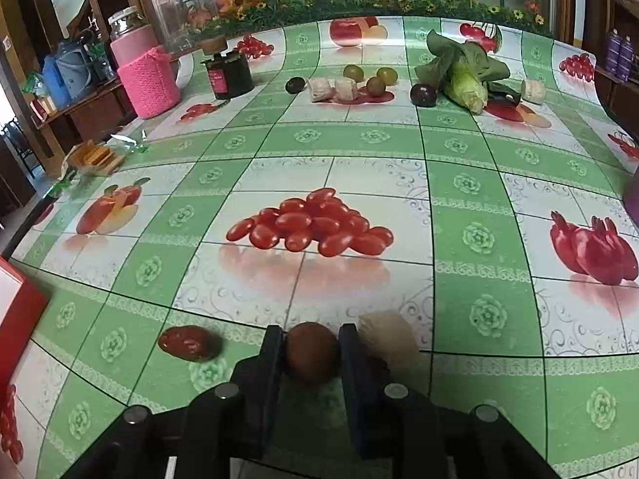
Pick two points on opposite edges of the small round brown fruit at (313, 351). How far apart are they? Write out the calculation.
True size ≈ 2.4 cm
Endpoints: (313, 322), (313, 383)
Apparent size = 383 - 322 = 61 px
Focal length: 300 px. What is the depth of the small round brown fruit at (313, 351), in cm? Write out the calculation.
Depth = focal length · true size / apparent size = 300 · 2.4 / 61 = 11.8 cm
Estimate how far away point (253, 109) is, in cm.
30.5
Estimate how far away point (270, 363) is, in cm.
9.4
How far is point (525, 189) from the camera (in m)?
0.169
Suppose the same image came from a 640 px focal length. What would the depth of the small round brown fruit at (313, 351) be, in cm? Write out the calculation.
Depth = focal length · true size / apparent size = 640 · 2.4 / 61 = 25.2 cm
